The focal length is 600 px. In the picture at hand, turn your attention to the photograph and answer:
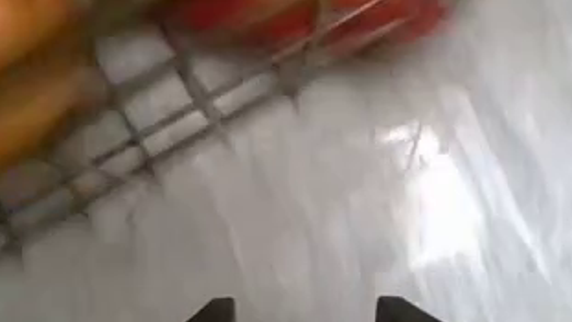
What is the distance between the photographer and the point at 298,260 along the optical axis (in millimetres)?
183

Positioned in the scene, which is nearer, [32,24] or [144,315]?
[32,24]

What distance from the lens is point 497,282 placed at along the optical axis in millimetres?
178

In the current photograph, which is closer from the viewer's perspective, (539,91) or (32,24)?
(32,24)

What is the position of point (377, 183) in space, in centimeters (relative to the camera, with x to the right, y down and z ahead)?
(2.8, 0.7, 18.8)

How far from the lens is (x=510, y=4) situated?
199 millimetres

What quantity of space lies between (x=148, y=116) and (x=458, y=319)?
0.12 meters

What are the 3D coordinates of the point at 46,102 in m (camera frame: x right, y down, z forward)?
(-0.068, -0.017, 0.169)

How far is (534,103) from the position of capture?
7.53 inches

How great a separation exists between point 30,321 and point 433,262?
5.07 inches

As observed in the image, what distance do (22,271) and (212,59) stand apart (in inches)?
3.68

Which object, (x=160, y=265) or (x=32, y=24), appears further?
(x=160, y=265)

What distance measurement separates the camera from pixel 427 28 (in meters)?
0.20

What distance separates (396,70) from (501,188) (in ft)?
0.16

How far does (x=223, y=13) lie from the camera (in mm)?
175

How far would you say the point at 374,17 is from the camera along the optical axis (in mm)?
182

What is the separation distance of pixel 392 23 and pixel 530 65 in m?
0.05

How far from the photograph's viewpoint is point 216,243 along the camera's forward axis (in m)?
0.19

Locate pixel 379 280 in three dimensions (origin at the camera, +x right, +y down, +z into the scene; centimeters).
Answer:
(2.8, 3.7, 18.0)

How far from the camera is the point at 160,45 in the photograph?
0.20 meters

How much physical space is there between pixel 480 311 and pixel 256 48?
0.10 metres
